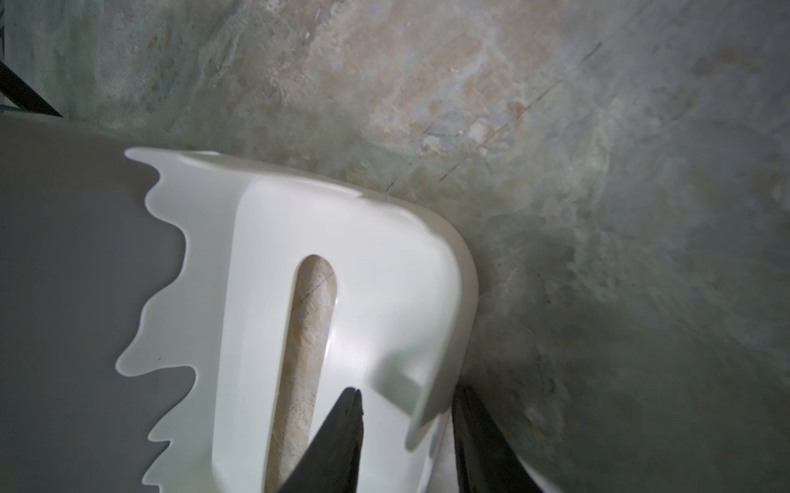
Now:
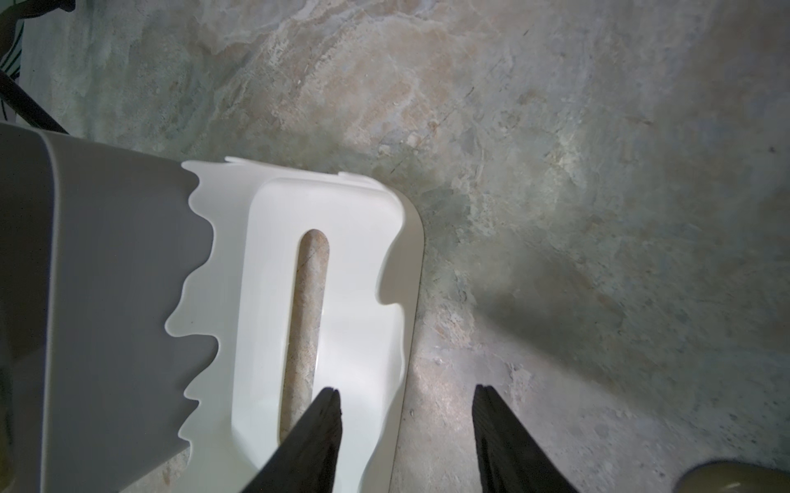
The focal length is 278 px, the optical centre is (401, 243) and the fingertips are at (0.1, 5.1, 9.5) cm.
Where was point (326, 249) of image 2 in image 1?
[335, 282]
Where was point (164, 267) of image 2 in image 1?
[120, 283]
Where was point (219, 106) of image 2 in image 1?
[205, 69]
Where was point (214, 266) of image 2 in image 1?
[187, 285]
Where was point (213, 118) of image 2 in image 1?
[199, 87]
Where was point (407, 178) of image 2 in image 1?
[466, 192]
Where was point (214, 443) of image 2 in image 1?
[192, 486]
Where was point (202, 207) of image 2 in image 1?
[165, 210]
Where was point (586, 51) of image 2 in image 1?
out of view
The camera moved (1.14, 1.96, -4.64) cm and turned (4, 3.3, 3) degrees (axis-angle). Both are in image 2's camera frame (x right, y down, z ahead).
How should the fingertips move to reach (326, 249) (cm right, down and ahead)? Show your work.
Same point in image 1: (335, 282)
Lens distortion: small
With the camera's turn undone = (335, 282) rotated by (-4, -3.3, -3) degrees = (320, 307)
Disparity in y = 307 − 249 = 58 px
Pixels from centre = 307 − 243 = 64 px
Depth = (focal length × move down − pixels from centre × move ahead) / disparity = (278 × 1.96 − 64 × (-4.64)) / 58 = (544.88 − (-296.96)) / 58 = 841.84 / 58 = 14.5 cm
Right of the camera = (x − centre x) × depth / focal length = (326 − 401) × 14.5 / 278 = -3.9 cm
Down from the camera = (y − centre y) × depth / focal length = (249 − 243) × 14.5 / 278 = 0.3 cm
Offset = (right, down, depth) − fingertips = (-3.9, 0.3, 14.5) − (0.1, 5.1, 9.5) = (-4.0, -4.8, 5.0) cm
Between the fingers? no
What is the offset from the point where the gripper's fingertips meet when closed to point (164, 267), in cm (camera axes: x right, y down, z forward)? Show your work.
Same point in image 1: (120, 283)
Lens distortion: small
With the camera's turn undone = (120, 283) rotated by (-4, -3.3, -3) degrees = (84, 323)
Disparity in x = 84 − 164 = -80 px
Pixels from centre = 84 − 401 = -317 px
Depth = (focal length × move right − pixels from centre × move ahead) / disparity = (278 × 1.14 − (-317) × (-4.64)) / (-80) = (316.92 − 1470.88) / (-80) = -1153.96 / (-80) = 14.4 cm
Right of the camera = (x − centre x) × depth / focal length = (164 − 401) × 14.4 / 278 = -12.3 cm
Down from the camera = (y − centre y) × depth / focal length = (267 − 243) × 14.4 / 278 = 1.2 cm
Offset = (right, down, depth) − fingertips = (-12.3, 1.2, 14.4) − (0.1, 5.1, 9.5) = (-12.4, -3.9, 4.9) cm
Between the fingers? no
